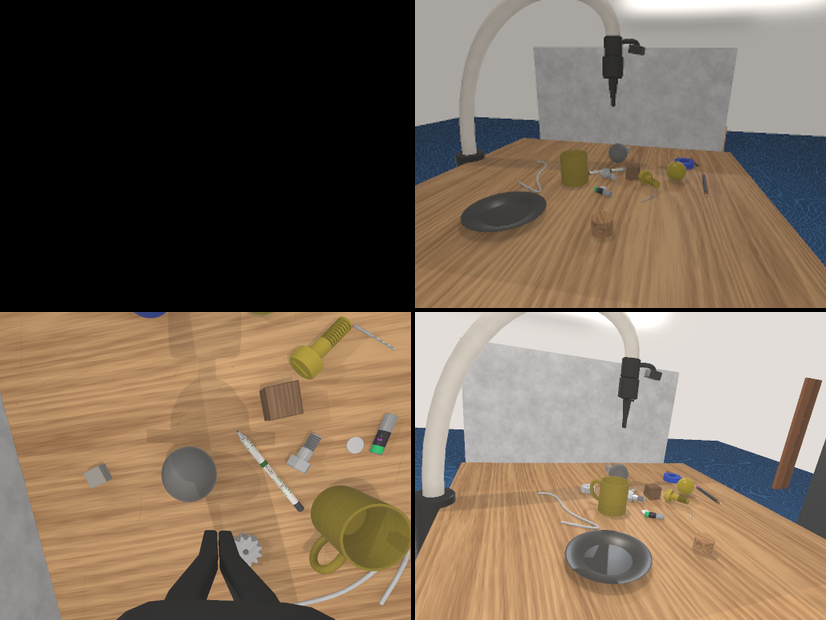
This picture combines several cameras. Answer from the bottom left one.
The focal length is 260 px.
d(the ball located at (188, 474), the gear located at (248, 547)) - 5.5 in.
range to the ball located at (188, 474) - 11.1 in.
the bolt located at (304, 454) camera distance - 12.7 in.
